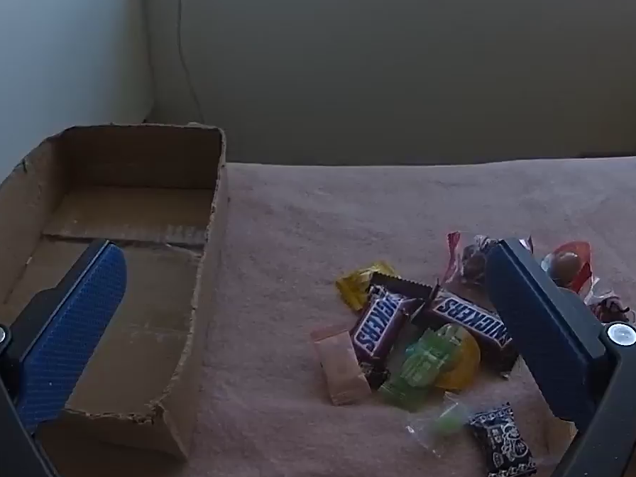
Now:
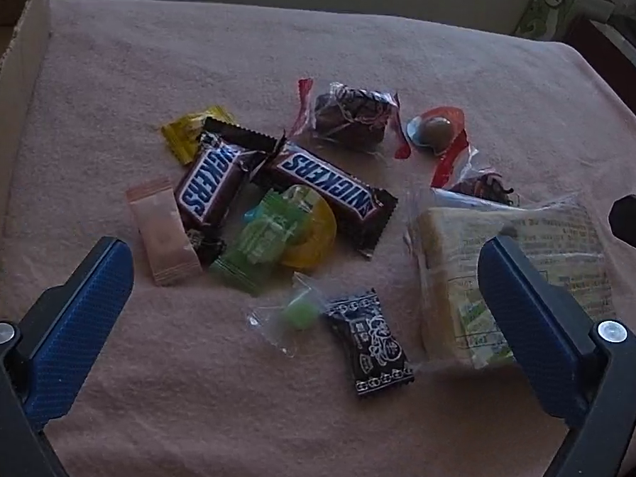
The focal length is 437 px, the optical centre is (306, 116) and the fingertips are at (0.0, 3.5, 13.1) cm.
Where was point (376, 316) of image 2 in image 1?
[509, 423]
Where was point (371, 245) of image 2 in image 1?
[508, 367]
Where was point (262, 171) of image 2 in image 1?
[421, 314]
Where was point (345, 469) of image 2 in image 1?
out of view
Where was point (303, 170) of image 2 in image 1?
[454, 311]
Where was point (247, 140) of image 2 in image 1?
[407, 289]
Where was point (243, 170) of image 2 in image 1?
[405, 315]
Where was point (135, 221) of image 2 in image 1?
[318, 356]
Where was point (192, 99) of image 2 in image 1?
[360, 256]
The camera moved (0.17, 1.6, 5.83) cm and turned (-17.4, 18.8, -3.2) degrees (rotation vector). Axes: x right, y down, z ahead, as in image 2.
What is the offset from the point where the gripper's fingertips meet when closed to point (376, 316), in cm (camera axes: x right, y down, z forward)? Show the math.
In image 1: (509, 423)
Lens distortion: too large to triangulate
Depth ≈ 18.1 cm
Right of the camera ≈ 3.2 cm
Down from the camera ≈ 9.0 cm
From the fingertips = (right, down, depth) − fingertips = (3.2, 9.0, 18.1) − (0.0, 3.5, 13.1) = (3.2, 5.5, 5.0) cm
Is that point where the fingertips would close? no
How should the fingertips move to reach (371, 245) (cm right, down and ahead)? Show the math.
In image 1: (508, 367)
Lens distortion: too large to triangulate
Depth ≈ 22.0 cm
Right of the camera ≈ 3.4 cm
Down from the camera ≈ 6.7 cm
From the fingertips = (right, down, depth) − fingertips = (3.4, 6.7, 22.0) − (0.0, 3.5, 13.1) = (3.4, 3.2, 8.9) cm
Is that point where the fingertips would close? no
